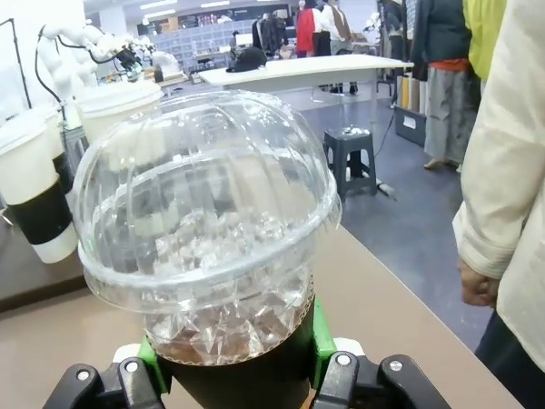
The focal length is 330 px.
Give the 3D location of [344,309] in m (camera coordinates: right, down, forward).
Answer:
(0.060, 0.087, 0.261)

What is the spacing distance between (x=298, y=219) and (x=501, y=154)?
1.082 ft

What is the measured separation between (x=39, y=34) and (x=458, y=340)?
233.1 cm

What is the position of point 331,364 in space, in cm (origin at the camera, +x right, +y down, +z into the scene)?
(1.9, 5.0, 9.4)

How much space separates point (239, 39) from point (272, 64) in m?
4.41

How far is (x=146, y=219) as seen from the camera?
3.33 inches

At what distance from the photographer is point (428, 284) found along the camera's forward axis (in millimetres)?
1369

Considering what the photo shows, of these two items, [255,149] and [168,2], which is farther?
[168,2]

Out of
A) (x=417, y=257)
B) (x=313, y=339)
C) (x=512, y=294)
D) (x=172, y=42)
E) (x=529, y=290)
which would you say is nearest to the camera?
(x=313, y=339)

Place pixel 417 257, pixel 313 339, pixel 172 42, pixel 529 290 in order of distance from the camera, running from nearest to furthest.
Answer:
1. pixel 313 339
2. pixel 529 290
3. pixel 417 257
4. pixel 172 42

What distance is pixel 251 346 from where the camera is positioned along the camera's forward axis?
93mm

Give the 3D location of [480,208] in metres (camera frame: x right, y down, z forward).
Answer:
(0.251, 0.003, 0.344)

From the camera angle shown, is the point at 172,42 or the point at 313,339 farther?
the point at 172,42

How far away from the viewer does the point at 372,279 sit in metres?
0.29

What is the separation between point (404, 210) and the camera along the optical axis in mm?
1937

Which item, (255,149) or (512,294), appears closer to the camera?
(255,149)

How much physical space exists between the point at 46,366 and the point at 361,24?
621.1 cm

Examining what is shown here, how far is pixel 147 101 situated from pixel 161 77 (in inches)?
71.57

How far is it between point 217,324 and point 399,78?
128.59 inches

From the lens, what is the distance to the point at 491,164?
31.7cm

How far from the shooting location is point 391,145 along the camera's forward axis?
9.343 feet

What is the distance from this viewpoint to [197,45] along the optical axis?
217.95 inches

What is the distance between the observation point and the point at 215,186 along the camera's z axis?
8.7 centimetres
